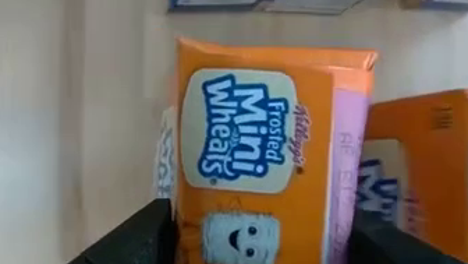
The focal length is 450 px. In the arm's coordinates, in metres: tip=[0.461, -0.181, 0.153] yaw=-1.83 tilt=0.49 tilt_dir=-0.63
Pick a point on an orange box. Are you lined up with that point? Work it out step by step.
Orange box: at (252, 245)
Going straight down, the gripper lands at: (260, 221)
Gap right in the image ≈ -0.008 m
Gap up in the image ≈ -0.003 m
Image right, in the arm's axes = (cos(yaw), sin(yaw)) = (cos(-1.83), sin(-1.83)) = (-0.256, -0.967)
Image up, in the arm's axes = (-sin(yaw), cos(yaw)) = (0.967, -0.256)
Move = gap right × image right + gap up × image up = -0.008 × (-0.256, -0.967) + (-0.003) × (0.967, -0.256) = (-0.001, 0.009) m
New position = tip + move = (0.461, -0.181) + (-0.001, 0.009) = (0.460, -0.172) m
Length of the move = √((-0.001)² + 0.009²) = 0.009 m
Lined up (within 0.02 m)? 0.009 < 0.02, so yes
